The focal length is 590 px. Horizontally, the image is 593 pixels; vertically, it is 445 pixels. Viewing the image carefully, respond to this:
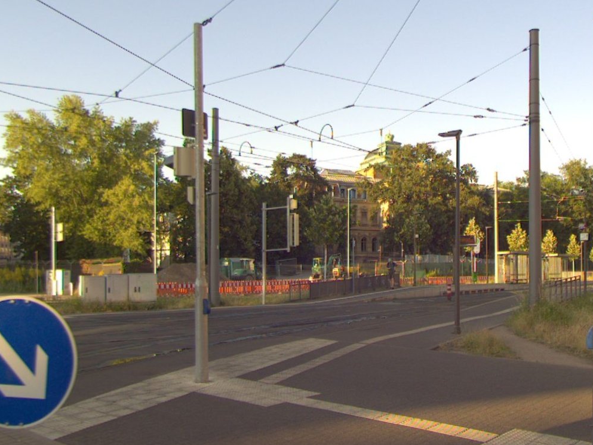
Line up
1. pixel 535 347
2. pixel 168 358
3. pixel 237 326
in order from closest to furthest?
pixel 168 358 → pixel 535 347 → pixel 237 326

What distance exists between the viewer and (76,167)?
69.5 meters

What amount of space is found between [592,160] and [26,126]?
236ft

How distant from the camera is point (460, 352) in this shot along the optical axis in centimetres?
958

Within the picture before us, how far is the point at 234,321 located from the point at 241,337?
12.3ft

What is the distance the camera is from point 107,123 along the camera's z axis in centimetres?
6898

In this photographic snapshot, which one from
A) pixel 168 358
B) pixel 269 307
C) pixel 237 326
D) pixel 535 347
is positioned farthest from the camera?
pixel 269 307

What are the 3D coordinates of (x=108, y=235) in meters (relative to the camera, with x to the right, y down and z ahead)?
(-21.83, 1.61, 71.90)

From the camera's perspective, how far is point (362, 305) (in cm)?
2178

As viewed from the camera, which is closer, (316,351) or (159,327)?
(316,351)

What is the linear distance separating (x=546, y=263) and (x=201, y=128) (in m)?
57.6

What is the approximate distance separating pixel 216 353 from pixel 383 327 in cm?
502

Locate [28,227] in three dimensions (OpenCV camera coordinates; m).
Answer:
(-31.65, 0.78, 73.76)

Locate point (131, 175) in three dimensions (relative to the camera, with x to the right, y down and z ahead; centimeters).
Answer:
(-1968, -524, 7377)

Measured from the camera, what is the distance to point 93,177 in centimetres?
7020

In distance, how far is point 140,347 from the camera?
10917mm

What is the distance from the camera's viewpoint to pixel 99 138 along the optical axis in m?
70.4

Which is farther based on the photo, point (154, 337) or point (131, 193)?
point (131, 193)

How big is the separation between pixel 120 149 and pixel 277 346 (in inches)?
2470

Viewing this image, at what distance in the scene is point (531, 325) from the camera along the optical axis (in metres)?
13.7

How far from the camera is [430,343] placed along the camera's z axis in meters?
10.4

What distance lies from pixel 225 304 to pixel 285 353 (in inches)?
538
